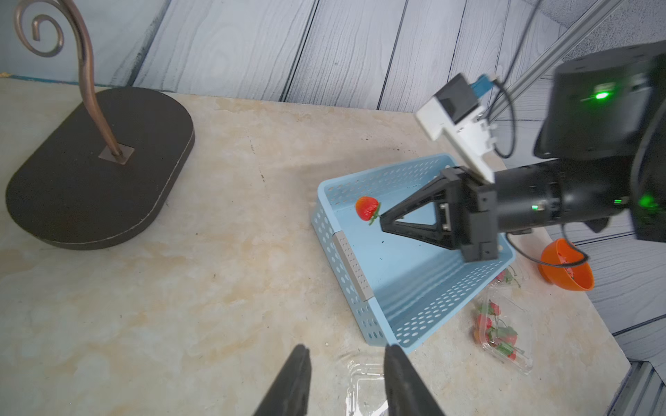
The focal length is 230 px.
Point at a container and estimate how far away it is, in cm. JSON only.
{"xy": [505, 330], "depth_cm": 39.1}
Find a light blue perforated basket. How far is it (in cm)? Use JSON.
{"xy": [408, 282], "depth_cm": 37.2}
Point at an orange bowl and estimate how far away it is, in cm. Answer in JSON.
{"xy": [572, 278], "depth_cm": 50.9}
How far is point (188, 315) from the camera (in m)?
0.248
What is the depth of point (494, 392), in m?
0.358
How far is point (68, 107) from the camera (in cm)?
28.7
